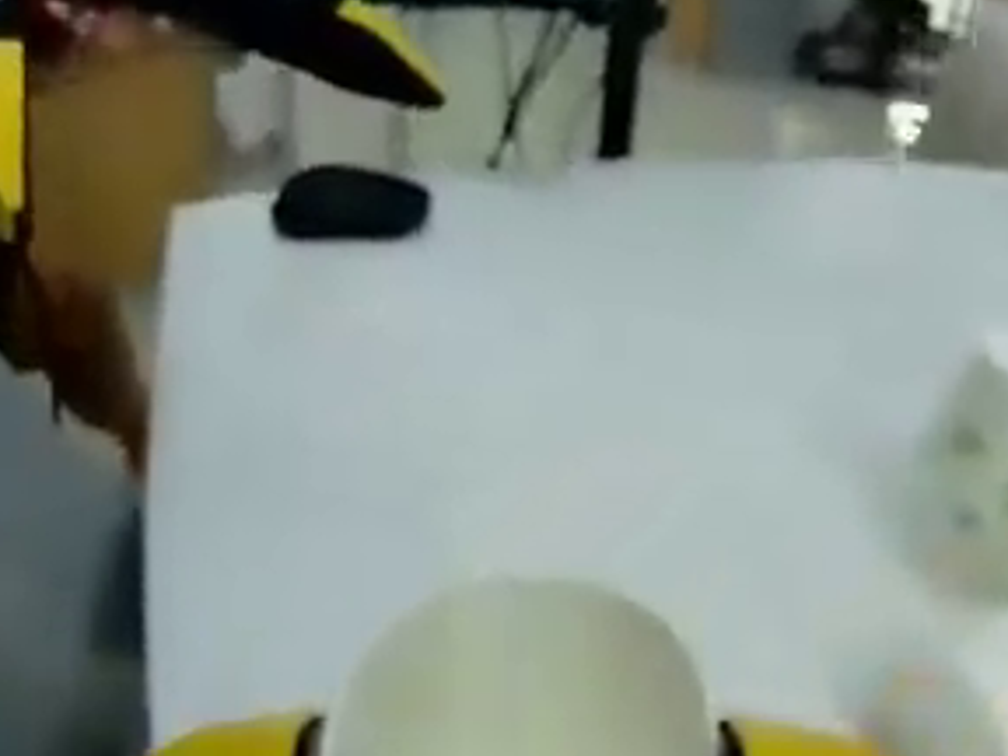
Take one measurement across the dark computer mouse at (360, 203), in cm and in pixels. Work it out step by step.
Physical span ~ 9.4 cm
Endpoints: (274, 203), (428, 203)
Span in pixels = 428 - 274 = 154 px
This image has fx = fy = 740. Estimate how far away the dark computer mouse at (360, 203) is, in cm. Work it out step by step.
Depth = focal length * physical span / span in pixels = 740 * 9.4 / 154 = 45.2 cm
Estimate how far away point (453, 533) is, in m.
0.244
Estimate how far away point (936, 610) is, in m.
0.221
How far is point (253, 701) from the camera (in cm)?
18.6
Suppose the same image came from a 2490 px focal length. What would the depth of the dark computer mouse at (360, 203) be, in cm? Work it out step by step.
Depth = focal length * physical span / span in pixels = 2490 * 9.4 / 154 = 152.0 cm
